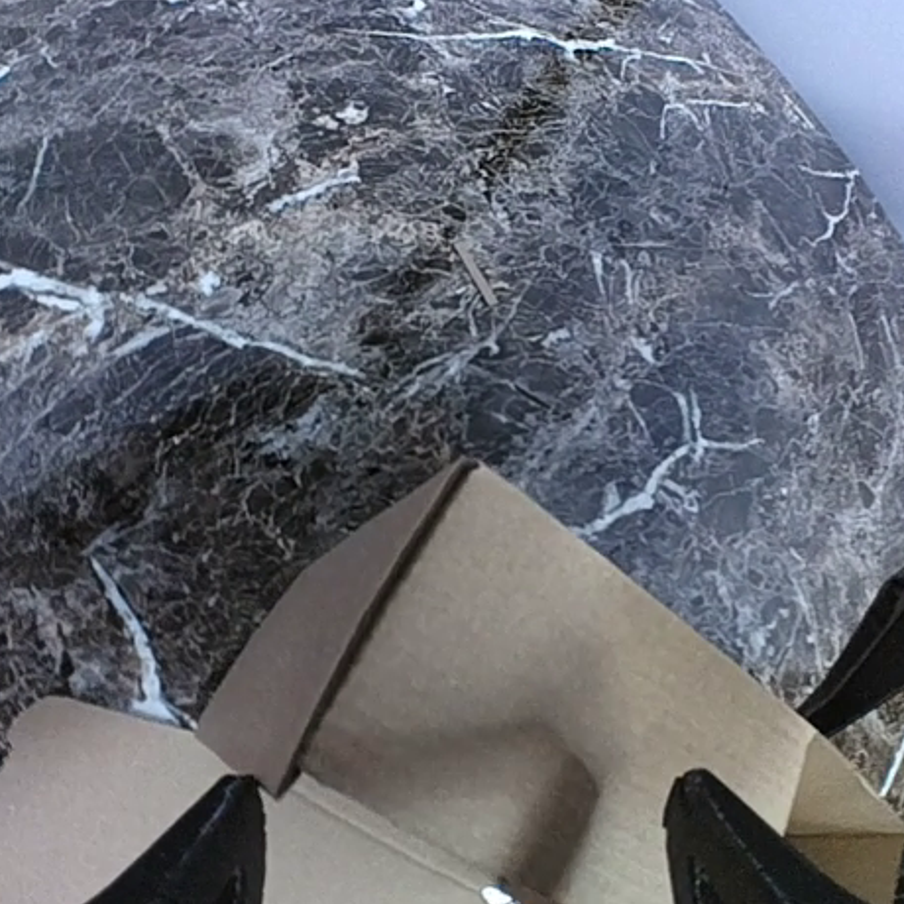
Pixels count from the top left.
**Position of the tiny scrap w.r.t. the fingertips, camera axes x right, y down, z forward, in inches.**
(0.0, -5.4, 6.7)

